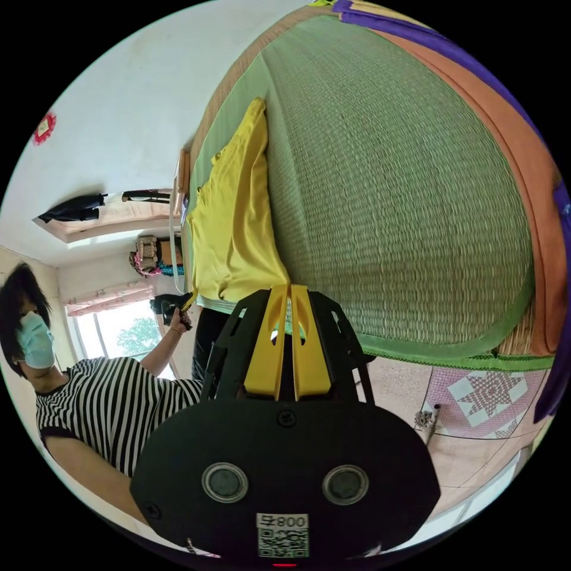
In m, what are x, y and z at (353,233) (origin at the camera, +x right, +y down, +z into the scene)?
(0.057, -0.050, 0.139)

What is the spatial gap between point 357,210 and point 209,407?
0.539 feet

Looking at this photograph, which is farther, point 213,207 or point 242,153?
point 213,207

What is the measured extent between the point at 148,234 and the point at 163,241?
272mm

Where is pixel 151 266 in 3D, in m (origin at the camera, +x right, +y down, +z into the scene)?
(-1.910, -0.322, 1.861)

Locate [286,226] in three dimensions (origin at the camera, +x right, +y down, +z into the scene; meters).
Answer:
(-0.004, -0.081, 0.204)

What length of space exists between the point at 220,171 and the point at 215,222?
140 mm

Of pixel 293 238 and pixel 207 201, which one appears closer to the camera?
pixel 293 238

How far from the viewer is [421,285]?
0.10 metres

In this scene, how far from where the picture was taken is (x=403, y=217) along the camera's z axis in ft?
0.34

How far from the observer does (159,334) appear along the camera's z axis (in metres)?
2.52

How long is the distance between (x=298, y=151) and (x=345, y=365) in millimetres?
225

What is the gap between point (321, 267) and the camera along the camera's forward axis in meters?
0.17

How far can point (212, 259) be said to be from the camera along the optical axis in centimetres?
46.1

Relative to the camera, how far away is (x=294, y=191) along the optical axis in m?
0.18

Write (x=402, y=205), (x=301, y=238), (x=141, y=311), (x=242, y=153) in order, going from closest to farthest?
(x=402, y=205) < (x=301, y=238) < (x=242, y=153) < (x=141, y=311)

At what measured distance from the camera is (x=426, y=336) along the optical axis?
9.8cm

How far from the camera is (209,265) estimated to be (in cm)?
49.9

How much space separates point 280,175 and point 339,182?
0.333ft

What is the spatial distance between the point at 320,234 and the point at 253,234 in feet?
0.35

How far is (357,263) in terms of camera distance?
140mm

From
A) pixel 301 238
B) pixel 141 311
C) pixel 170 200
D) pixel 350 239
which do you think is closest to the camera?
pixel 350 239
